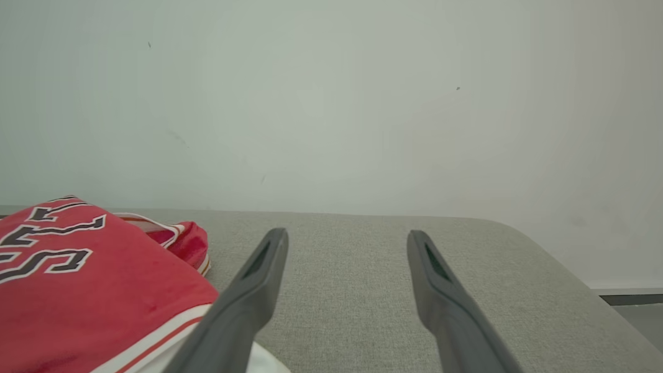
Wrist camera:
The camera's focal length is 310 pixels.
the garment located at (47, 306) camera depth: 20 centimeters
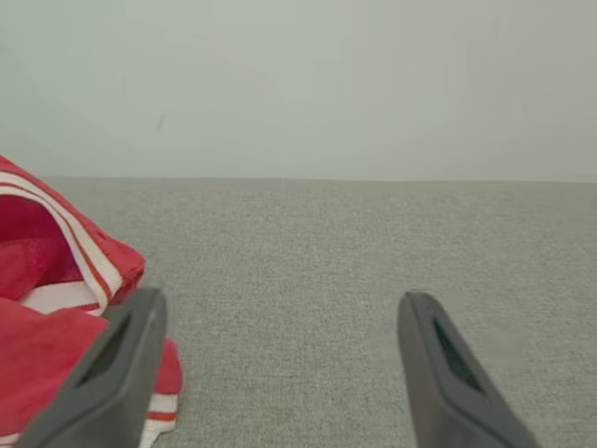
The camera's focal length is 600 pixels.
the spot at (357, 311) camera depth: 30 centimeters
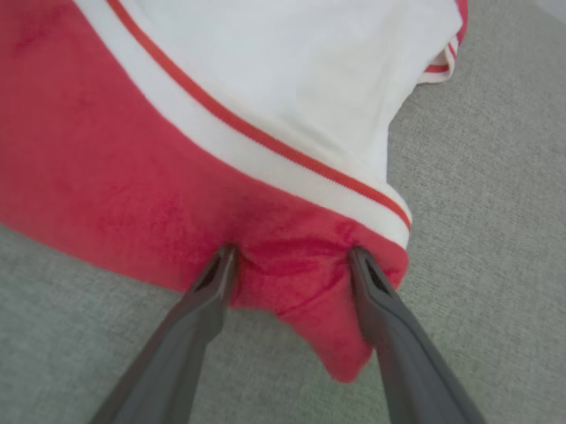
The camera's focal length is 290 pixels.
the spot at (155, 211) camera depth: 10 centimeters
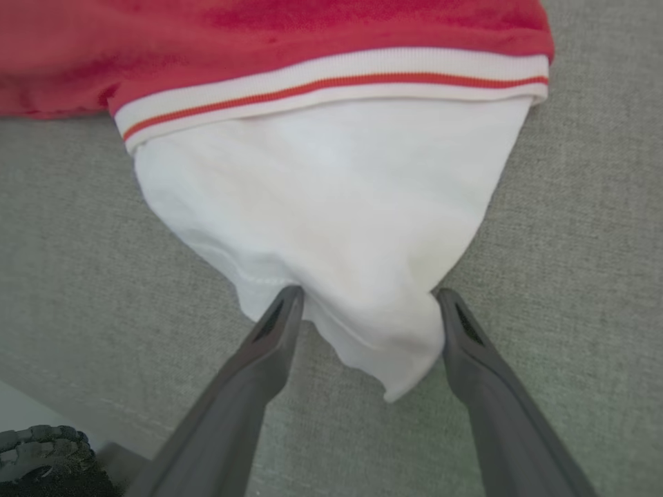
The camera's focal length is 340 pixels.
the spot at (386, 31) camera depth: 12 centimeters
